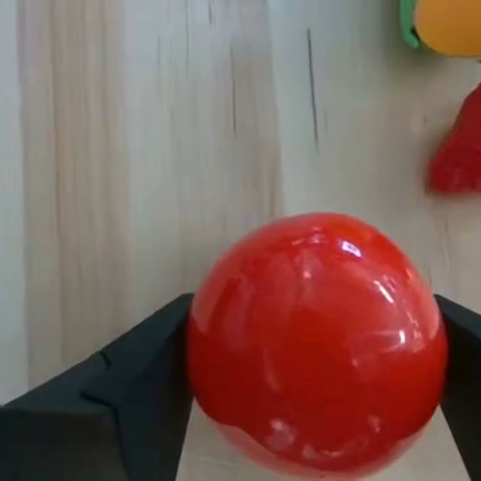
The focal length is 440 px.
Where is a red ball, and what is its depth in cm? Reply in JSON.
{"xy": [315, 340], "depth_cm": 7.4}
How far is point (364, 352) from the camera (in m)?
0.07
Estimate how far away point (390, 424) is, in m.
0.07
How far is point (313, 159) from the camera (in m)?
0.12
